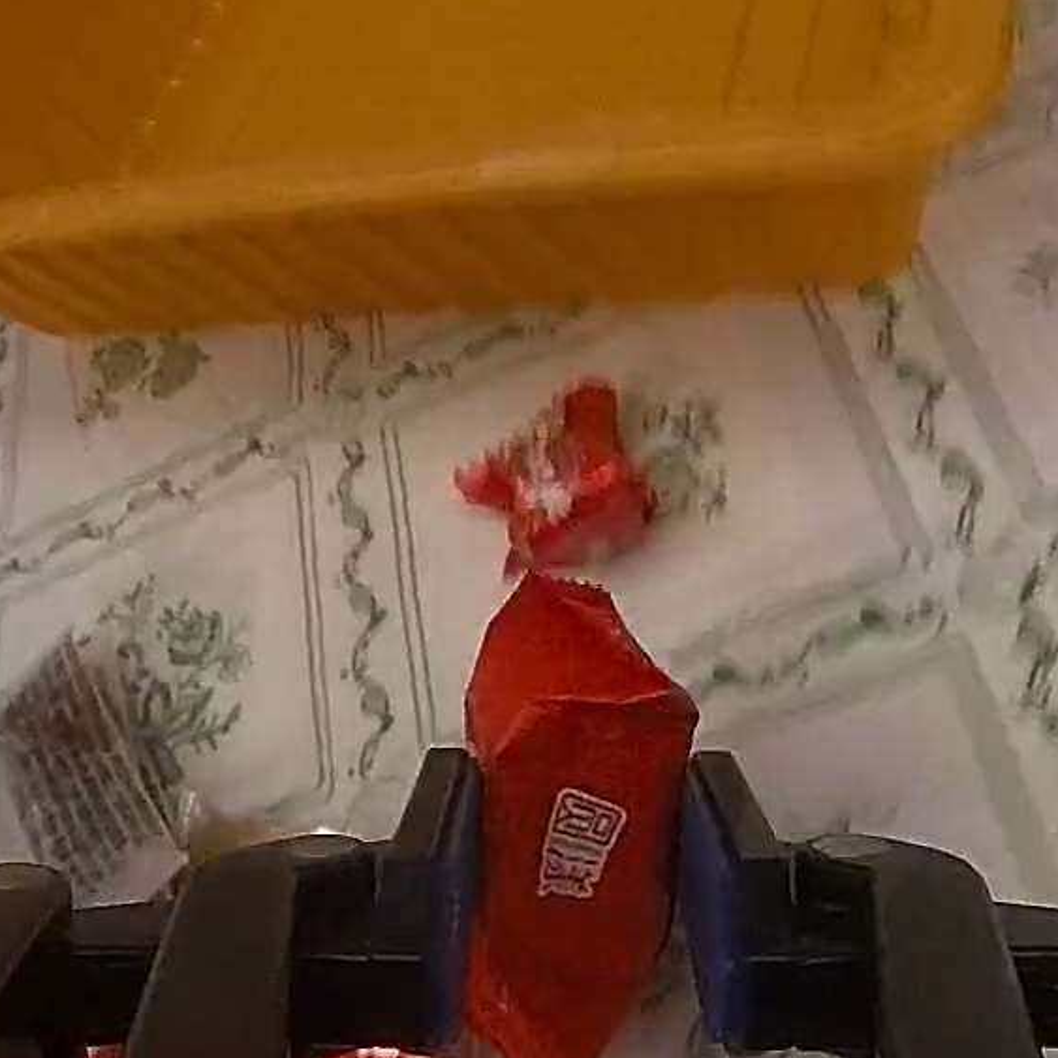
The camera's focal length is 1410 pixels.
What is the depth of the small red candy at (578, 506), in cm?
23.8
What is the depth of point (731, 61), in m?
0.28
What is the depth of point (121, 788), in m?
0.21
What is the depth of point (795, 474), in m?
0.22
